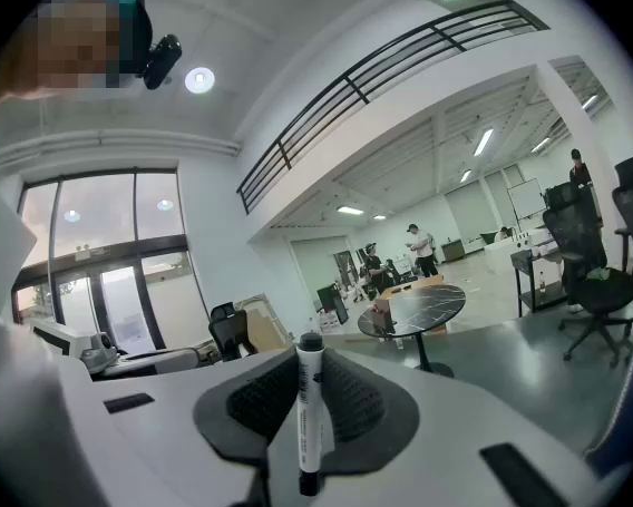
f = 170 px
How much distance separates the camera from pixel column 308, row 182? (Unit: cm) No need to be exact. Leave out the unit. 254
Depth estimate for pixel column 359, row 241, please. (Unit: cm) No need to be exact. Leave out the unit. 791
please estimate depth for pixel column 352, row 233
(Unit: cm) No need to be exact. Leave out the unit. 770
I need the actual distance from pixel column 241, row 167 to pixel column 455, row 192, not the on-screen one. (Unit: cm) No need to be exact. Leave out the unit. 769
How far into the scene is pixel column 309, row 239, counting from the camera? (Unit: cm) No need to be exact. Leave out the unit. 567
